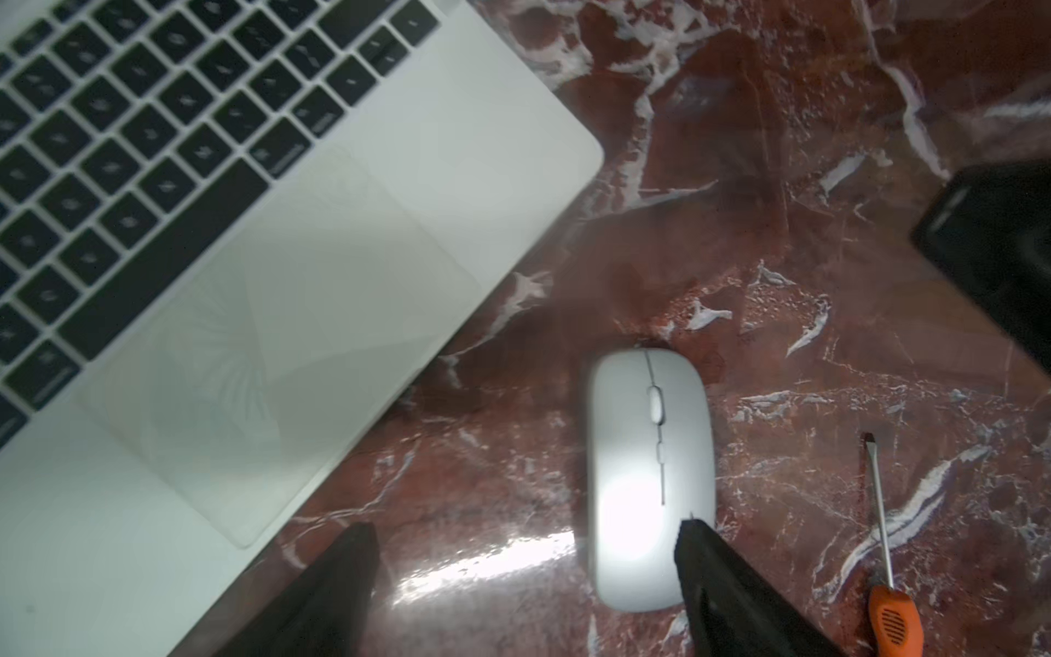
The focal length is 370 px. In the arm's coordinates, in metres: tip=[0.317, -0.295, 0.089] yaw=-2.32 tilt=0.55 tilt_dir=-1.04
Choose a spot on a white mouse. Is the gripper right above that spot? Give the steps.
White mouse: at (651, 455)
Spot straight below the gripper: (497, 453)
Gap right in the picture ~ 0.064 m
Gap up in the picture ~ 0.002 m
Picture right, in the arm's axes = (cos(yaw), sin(yaw)) = (cos(-2.32), sin(-2.32)) = (-0.681, -0.732)
Picture up, in the arm's axes = (-sin(yaw), cos(yaw)) = (0.732, -0.681)
Move = gap right * picture right + gap up * picture up = 0.064 * (-0.681, -0.732) + 0.002 * (0.732, -0.681) = (-0.042, -0.048) m
New position = tip + move = (0.317, -0.295) + (-0.042, -0.048) = (0.275, -0.343) m
Distance to move = sqrt((-0.042)**2 + (-0.048)**2) = 0.064 m
Lined up (within 0.02 m)? 0.064 >= 0.02, so no
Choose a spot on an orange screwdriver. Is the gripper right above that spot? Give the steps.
Orange screwdriver: at (892, 607)
Spot straight below the gripper: (497, 453)
Gap right in the picture ~ 0.197 m
Gap up in the picture ~ -0.076 m
Picture right, in the arm's axes = (cos(yaw), sin(yaw)) = (cos(-2.32), sin(-2.32)) = (-0.681, -0.732)
Picture up, in the arm's axes = (-sin(yaw), cos(yaw)) = (0.732, -0.681)
Move = gap right * picture right + gap up * picture up = 0.197 * (-0.681, -0.732) + (-0.076) * (0.732, -0.681) = (-0.190, -0.092) m
New position = tip + move = (0.317, -0.295) + (-0.190, -0.092) = (0.127, -0.387) m
Distance to move = sqrt((-0.190)**2 + (-0.092)**2) = 0.211 m
Lined up (within 0.02 m)? 0.211 >= 0.02, so no
